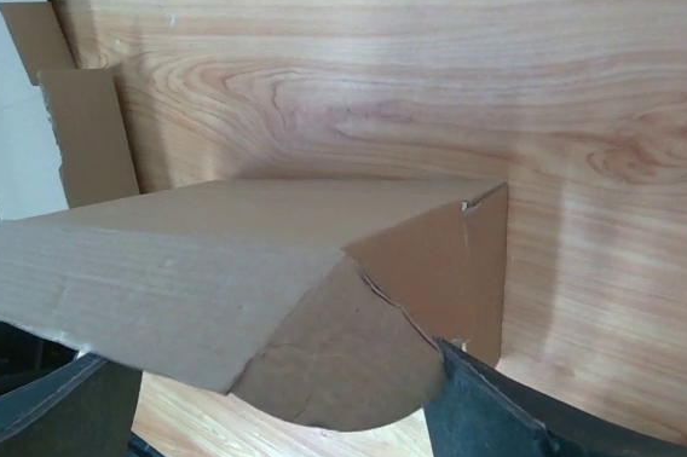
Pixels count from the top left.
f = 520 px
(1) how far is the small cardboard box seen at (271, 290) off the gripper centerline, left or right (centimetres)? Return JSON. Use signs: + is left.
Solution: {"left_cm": -0.4}
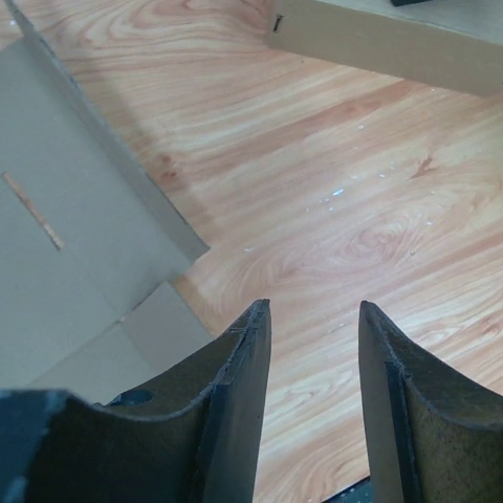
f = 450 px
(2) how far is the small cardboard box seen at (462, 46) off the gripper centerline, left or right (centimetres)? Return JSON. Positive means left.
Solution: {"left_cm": -9.2}
